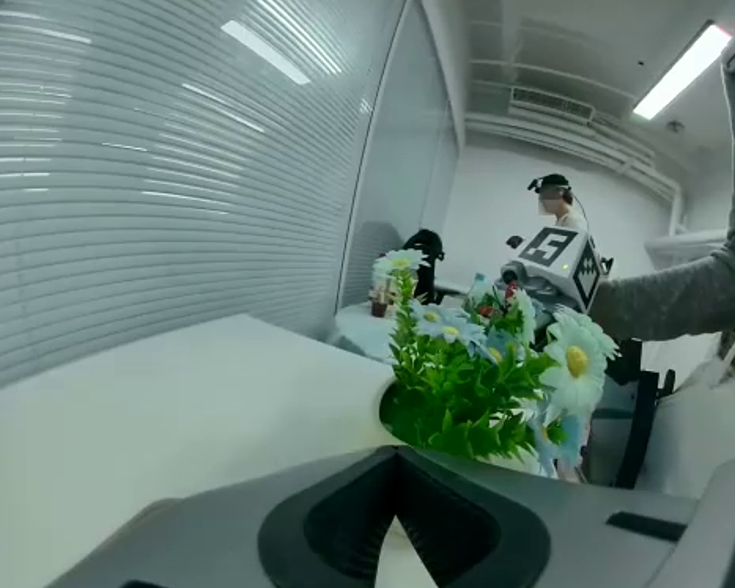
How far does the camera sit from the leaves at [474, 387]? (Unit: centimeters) about 11.8 centimeters
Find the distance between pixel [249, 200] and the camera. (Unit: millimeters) about 551 millimeters
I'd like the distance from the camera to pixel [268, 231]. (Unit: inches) about 24.7 inches
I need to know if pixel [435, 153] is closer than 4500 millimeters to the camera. yes
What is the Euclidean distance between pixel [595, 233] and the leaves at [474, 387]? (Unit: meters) about 3.592 meters
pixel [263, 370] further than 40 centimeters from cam no
